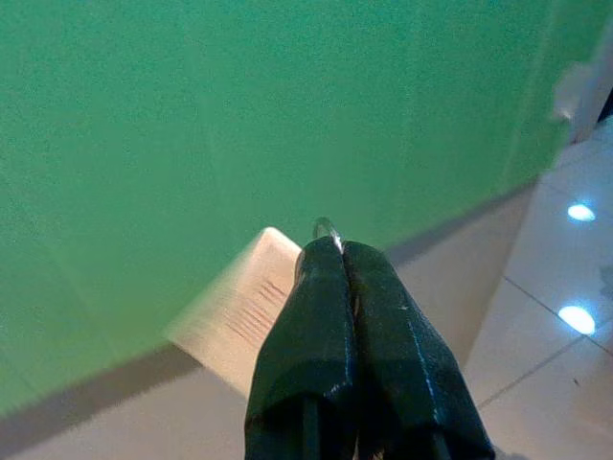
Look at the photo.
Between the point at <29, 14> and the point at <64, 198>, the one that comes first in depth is the point at <29, 14>.
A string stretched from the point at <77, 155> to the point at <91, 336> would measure 102 millimetres.
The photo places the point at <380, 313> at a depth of 66 millimetres.
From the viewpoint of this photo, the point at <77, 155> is 156 millimetres away.
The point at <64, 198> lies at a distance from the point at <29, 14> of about 68 millimetres.
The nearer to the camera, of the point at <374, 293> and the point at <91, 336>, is the point at <374, 293>.
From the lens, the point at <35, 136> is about 146 millimetres away.
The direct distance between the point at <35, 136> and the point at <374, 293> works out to 144 millimetres.
